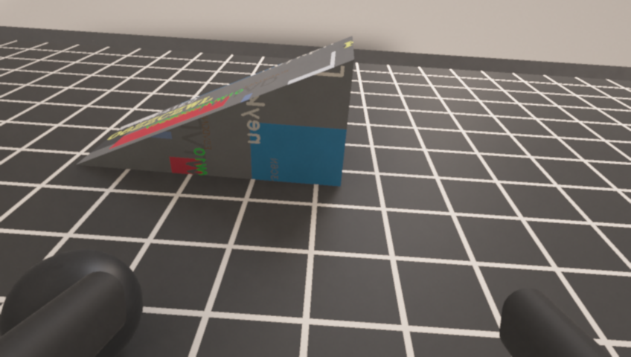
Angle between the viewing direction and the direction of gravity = 58 deg
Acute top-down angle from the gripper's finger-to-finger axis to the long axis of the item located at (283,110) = 1 deg
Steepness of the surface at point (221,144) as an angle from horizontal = 90 deg
